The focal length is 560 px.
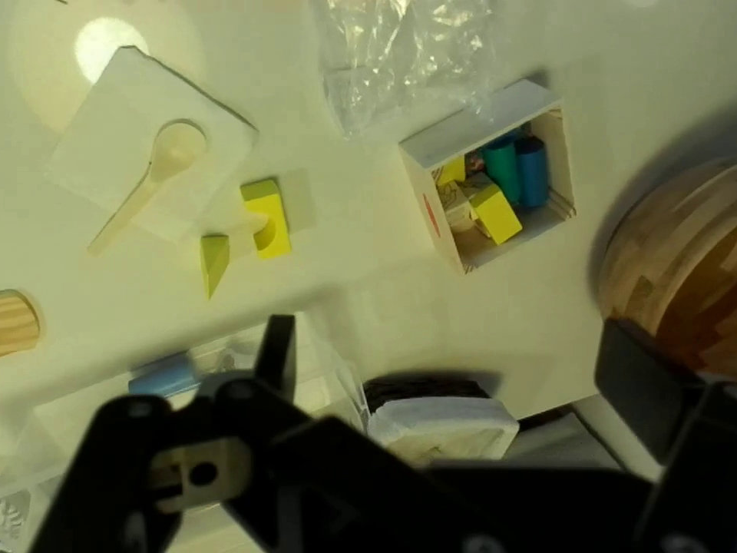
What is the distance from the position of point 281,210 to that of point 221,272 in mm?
81

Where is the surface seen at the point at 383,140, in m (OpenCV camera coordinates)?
(0.013, -0.123, 0.508)

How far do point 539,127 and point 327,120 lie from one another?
0.204 metres

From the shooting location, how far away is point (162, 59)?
1.346 feet

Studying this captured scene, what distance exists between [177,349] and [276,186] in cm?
20.2

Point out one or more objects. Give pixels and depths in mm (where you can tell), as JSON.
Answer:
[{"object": "small block box", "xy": [489, 181], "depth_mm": 545}, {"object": "wooden bowl", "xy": [712, 253]}]

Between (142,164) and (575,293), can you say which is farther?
(575,293)

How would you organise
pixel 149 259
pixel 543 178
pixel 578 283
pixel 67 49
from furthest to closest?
pixel 578 283
pixel 543 178
pixel 149 259
pixel 67 49

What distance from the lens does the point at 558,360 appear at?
0.784 metres

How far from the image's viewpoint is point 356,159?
510 mm

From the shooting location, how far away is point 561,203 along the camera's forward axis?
571 millimetres

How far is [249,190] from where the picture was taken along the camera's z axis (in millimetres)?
479

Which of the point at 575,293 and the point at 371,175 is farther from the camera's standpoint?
the point at 575,293

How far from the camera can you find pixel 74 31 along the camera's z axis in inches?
15.00

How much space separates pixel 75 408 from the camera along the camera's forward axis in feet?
1.803

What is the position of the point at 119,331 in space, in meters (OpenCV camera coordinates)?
(-0.237, 0.052, 0.523)

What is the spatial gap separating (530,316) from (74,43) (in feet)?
1.845

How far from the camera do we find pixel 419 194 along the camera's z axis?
535 mm
